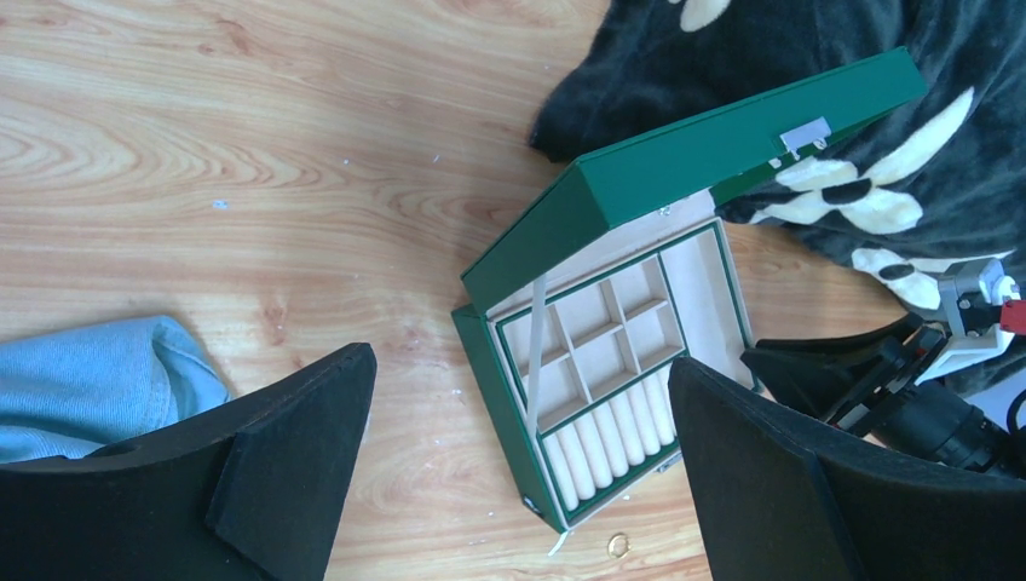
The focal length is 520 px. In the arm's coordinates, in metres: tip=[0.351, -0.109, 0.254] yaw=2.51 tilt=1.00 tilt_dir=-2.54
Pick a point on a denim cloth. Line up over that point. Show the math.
Denim cloth: at (101, 381)
Where the gripper would land: (365, 333)
Gap right in the picture ≈ -0.141 m
Gap up in the picture ≈ -0.025 m
Picture right, in the arm's axes = (cos(yaw), sin(yaw)) = (cos(2.51), sin(2.51)) = (-0.807, 0.590)
Picture up, in the arm's axes = (-sin(yaw), cos(yaw)) = (-0.590, -0.807)
Move = gap right * picture right + gap up * picture up = -0.141 * (-0.807, 0.590) + (-0.025) * (-0.590, -0.807) = (0.129, -0.063) m
Goal = tip + move = (0.351, -0.109) + (0.129, -0.063) = (0.480, -0.172) m
Distance to move = sqrt(0.129^2 + (-0.063)^2) = 0.144 m
Already lined up (within 0.02 m)? 0.144 >= 0.02, so no
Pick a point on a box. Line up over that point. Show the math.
Box: at (610, 260)
Where the gripper would land: (365, 333)
Gap right in the picture ≈ 0.164 m
Gap up in the picture ≈ 0.057 m
Picture right, in the arm's axes = (cos(yaw), sin(yaw)) = (cos(2.51), sin(2.51)) = (-0.807, 0.590)
Picture up, in the arm's axes = (-sin(yaw), cos(yaw)) = (-0.590, -0.807)
Move = gap right * picture right + gap up * picture up = 0.164 * (-0.807, 0.590) + 0.057 * (-0.590, -0.807) = (-0.166, 0.051) m
Goal = tip + move = (0.351, -0.109) + (-0.166, 0.051) = (0.185, -0.058) m
Distance to move = sqrt((-0.166)^2 + 0.051^2) = 0.174 m
Already lined up (within 0.02 m)? 0.174 >= 0.02, so no
